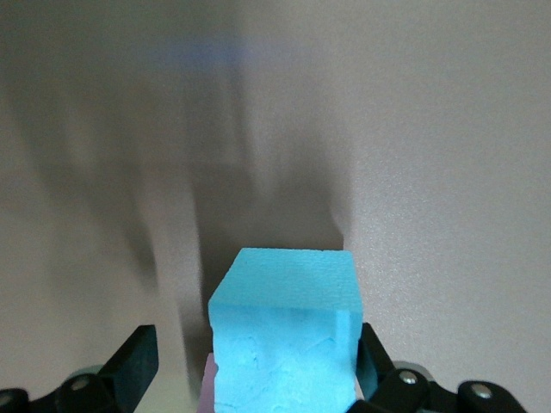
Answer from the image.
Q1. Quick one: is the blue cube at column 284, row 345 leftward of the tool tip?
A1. No

